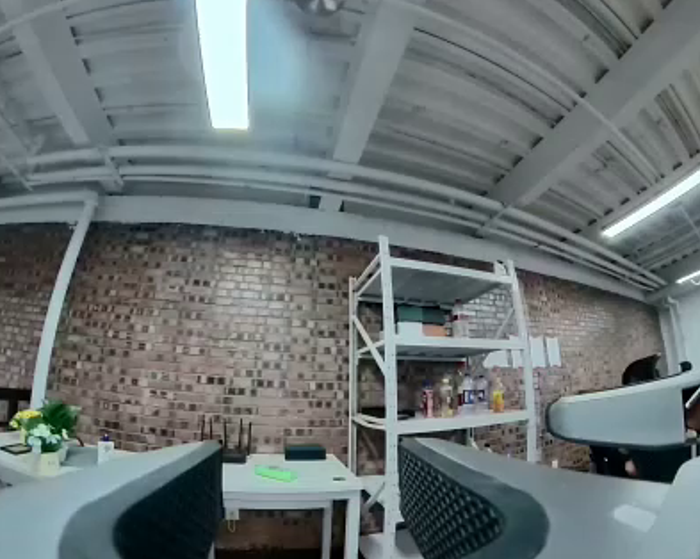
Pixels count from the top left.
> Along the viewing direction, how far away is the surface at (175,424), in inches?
Roughly 50.6 in.
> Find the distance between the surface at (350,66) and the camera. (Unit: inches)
I'd estimate 54.5 in.
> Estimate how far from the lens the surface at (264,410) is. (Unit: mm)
Around 1499 mm.
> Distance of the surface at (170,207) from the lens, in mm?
Approximately 1829 mm.
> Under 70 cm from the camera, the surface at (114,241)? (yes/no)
No
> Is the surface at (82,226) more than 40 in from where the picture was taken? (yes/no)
Yes
